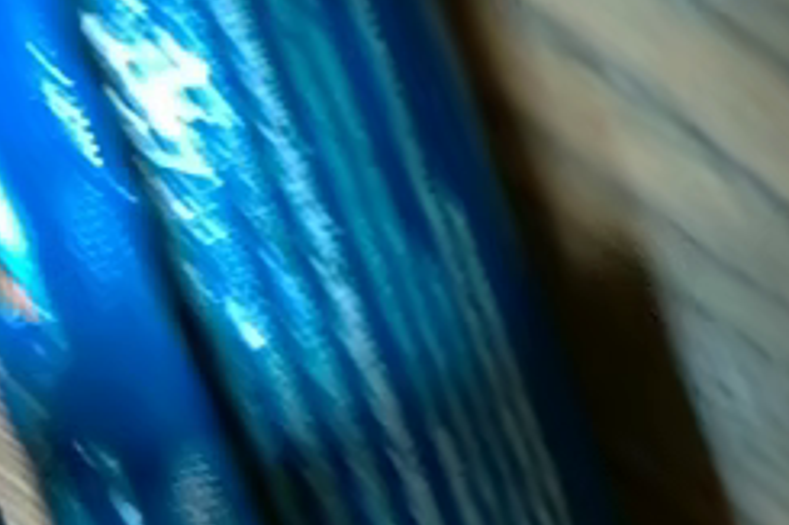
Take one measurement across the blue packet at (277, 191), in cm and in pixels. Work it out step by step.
Real span ≈ 2.8 cm
Edge pixels: (169, 230), (476, 122)
Apparent span = √((476 − 169)² + (230 − 122)²) = 325 px
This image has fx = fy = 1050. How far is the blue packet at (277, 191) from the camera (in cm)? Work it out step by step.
Depth = focal length × real span ÷ apparent span = 1050 × 2.8 ÷ 325 = 9.0 cm
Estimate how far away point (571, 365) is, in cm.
10.4
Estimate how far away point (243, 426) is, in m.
0.09
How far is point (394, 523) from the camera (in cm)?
8.8
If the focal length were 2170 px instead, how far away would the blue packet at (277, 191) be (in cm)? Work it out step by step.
Depth = focal length × real span ÷ apparent span = 2170 × 2.8 ÷ 325 = 18.7 cm
